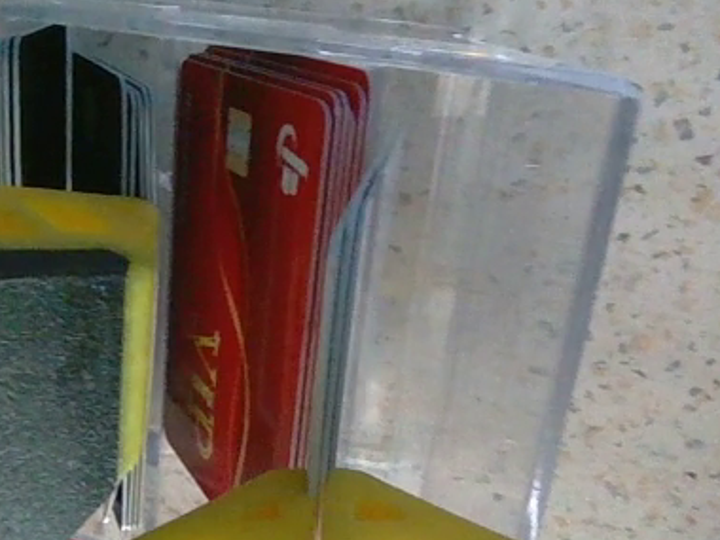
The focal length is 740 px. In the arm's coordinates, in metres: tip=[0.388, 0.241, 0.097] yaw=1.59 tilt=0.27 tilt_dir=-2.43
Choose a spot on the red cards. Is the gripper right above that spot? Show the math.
Red cards: pixel (258, 285)
Going straight down, the gripper lands at: (380, 293)
Gap right in the picture ≈ -0.016 m
Gap up in the picture ≈ 0.017 m
Picture right, in the arm's axes = (cos(yaw), sin(yaw)) = (cos(1.59), sin(1.59)) = (-0.019, 1.000)
Picture up, in the arm's axes = (-sin(yaw), cos(yaw)) = (-1.000, -0.019)
Move = gap right × picture right + gap up × picture up = -0.016 × (-0.019, 1.000) + 0.017 × (-1.000, -0.019) = (-0.017, -0.016) m
Target = tip + move = (0.388, 0.241) + (-0.017, -0.016) = (0.371, 0.225) m
Distance to move = √((-0.017)² + (-0.016)²) = 0.023 m
Lined up (within 0.02 m)? 0.023 ≥ 0.02, so no
